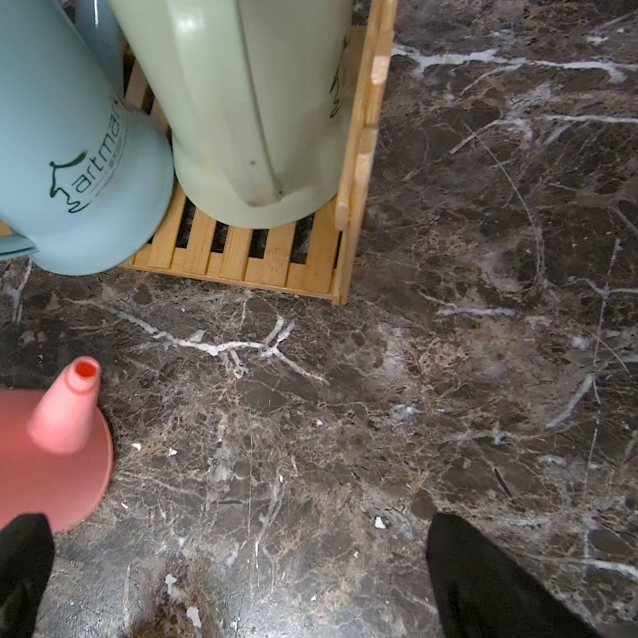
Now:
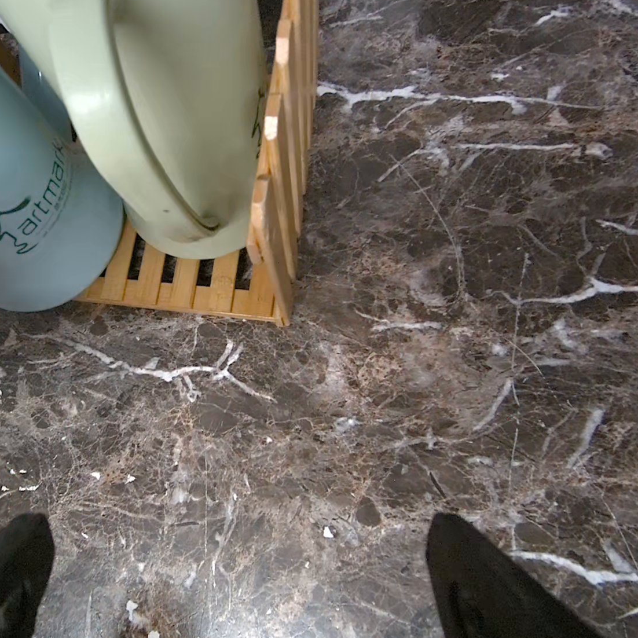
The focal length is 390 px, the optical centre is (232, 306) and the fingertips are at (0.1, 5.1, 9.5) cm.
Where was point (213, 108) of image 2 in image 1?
[298, 54]
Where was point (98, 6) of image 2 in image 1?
out of view
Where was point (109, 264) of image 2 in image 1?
[157, 231]
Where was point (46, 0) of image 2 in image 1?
out of view
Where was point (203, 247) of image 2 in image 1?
[263, 214]
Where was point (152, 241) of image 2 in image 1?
[205, 207]
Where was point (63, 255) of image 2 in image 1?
[113, 216]
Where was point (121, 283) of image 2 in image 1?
[169, 252]
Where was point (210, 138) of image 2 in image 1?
[292, 90]
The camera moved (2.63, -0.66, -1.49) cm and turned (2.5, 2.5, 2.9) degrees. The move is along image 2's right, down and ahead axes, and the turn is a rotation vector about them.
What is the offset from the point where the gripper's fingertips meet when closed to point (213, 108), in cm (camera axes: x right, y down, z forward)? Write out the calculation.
Same point in image 1: (298, 54)
Lens distortion: small
Corrected for the turn = (298, 54) rotated by (-2.5, -2.5, -2.9) degrees = (267, 76)
Parallax in x = 267 - 213 = 54 px
Pixels from centre = 267 - 232 = 35 px
Depth = (focal length * move right - pixels from centre * move ahead) / parallax = (390 * 2.63 - 35 * (-1.49)) / 54 = (1025.7 - (-52.15)) / 54 = 1077.85 / 54 = 20.0 cm
Right of the camera ~ -1.0 cm
Down from the camera ~ -9.5 cm
Offset = (right, down, depth) - fingertips = (-1.0, -9.5, 20.0) - (0.1, 5.1, 9.5) = (-1.1, -14.6, 10.5) cm
Between the fingers? no
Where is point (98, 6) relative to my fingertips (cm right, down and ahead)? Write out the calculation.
Same point in image 1: out of view, so can't triangulate
Depth by eye ~ 11.9 cm
Right of the camera ~ -4.1 cm
Down from the camera ~ -8.6 cm
Offset = (right, down, depth) - fingertips = (-4.1, -8.6, 11.9) - (0.1, 5.1, 9.5) = (-4.2, -13.7, 2.4) cm
Between the fingers? no
